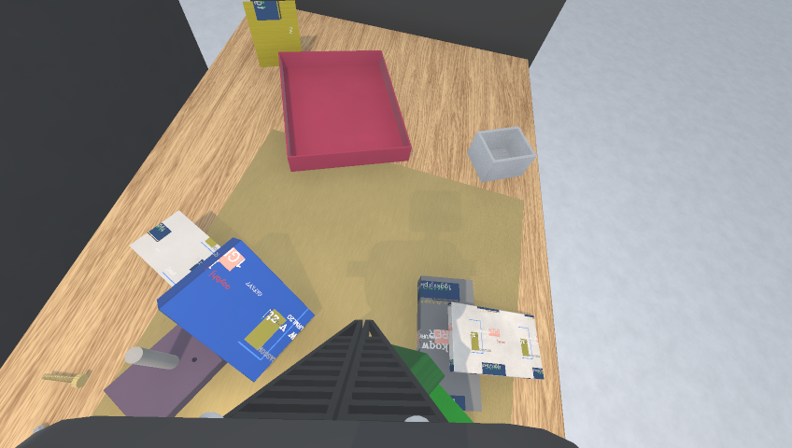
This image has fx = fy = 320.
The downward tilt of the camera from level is 61 degrees.
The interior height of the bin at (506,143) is 41 mm.
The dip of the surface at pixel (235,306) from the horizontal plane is 42 degrees.
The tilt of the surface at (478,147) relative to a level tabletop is 90 degrees.
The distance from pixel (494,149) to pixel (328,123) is 261 mm.
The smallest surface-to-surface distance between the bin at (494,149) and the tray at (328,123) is 96 mm.
